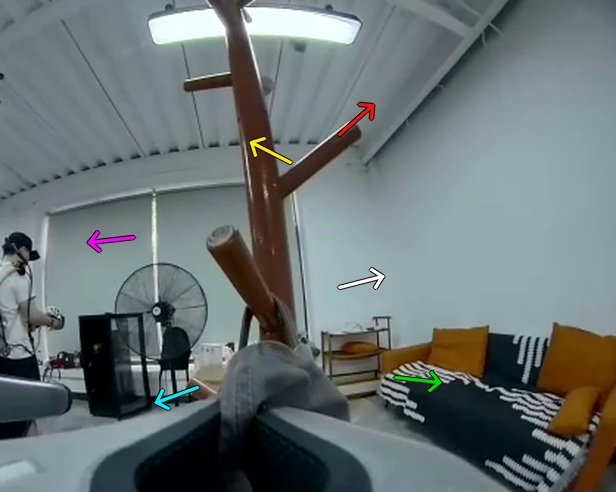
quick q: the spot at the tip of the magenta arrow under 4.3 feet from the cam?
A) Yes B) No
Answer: B
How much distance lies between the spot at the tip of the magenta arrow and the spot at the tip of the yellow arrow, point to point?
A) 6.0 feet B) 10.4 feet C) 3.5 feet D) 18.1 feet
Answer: B
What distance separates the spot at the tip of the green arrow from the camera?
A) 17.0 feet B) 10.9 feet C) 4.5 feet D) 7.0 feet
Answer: C
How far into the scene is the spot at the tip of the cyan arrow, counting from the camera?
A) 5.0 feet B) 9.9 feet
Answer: A
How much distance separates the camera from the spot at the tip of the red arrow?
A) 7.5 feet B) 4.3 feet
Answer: A
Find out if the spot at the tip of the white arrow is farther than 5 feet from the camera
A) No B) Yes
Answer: B
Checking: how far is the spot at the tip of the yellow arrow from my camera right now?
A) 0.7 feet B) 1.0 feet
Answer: A
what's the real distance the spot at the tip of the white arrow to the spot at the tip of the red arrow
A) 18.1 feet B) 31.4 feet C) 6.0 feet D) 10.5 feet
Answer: C
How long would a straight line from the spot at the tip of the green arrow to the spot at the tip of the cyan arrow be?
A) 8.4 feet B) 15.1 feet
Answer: A
